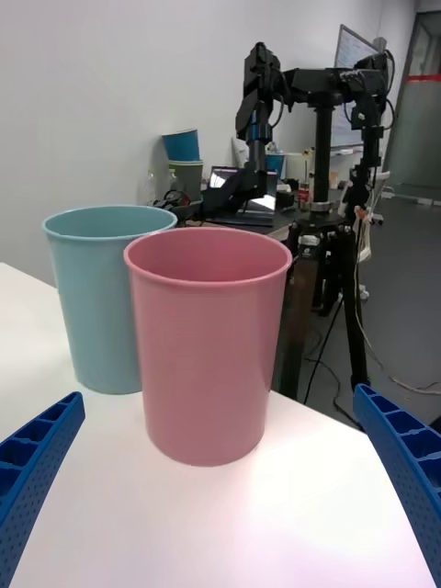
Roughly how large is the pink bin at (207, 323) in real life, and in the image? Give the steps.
Physical size ≈ 26.3 cm
Edge pixels: (207, 228), (207, 465)
Apparent size = 465 − 228 = 237 px
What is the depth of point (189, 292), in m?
0.29
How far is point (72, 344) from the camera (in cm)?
48.0
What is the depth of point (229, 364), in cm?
32.6
